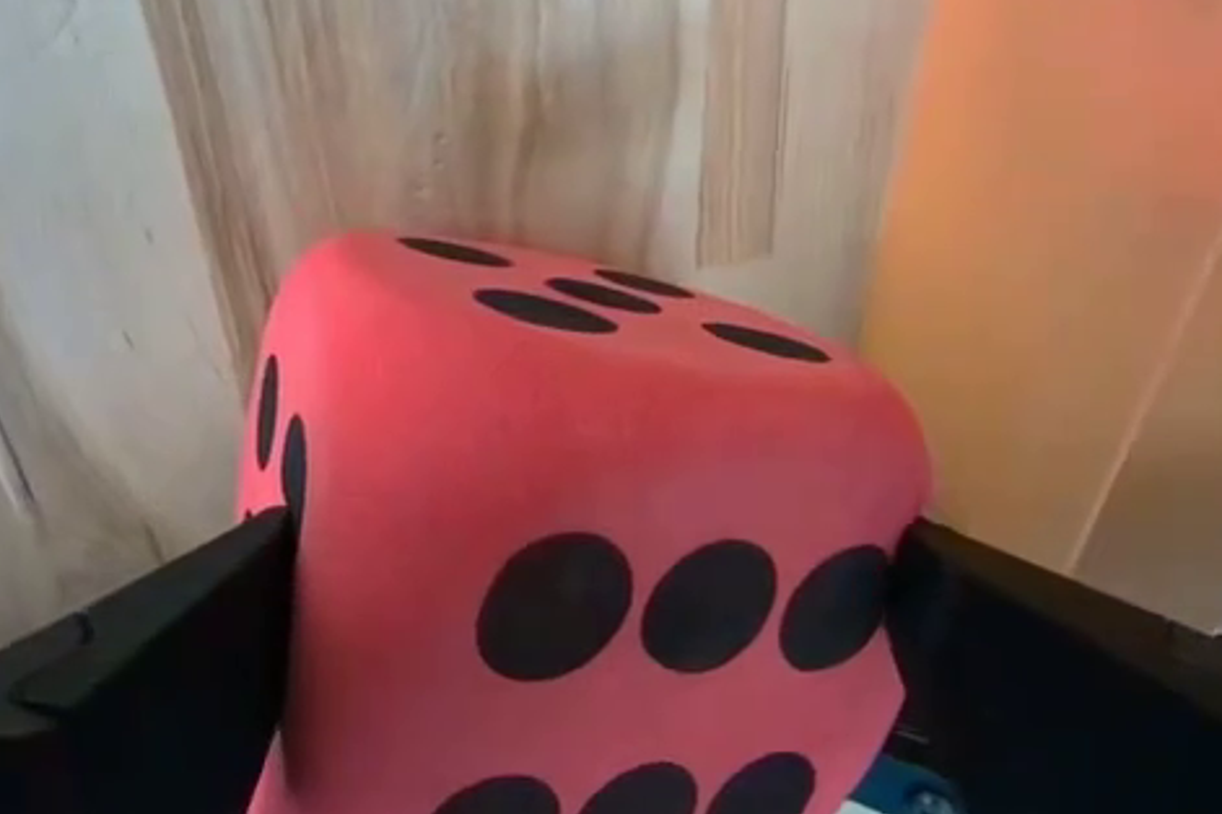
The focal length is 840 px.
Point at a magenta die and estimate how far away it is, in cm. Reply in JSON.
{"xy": [572, 566], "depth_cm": 8.0}
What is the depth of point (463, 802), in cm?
8.7
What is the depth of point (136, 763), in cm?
6.8
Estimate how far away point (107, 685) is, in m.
0.064
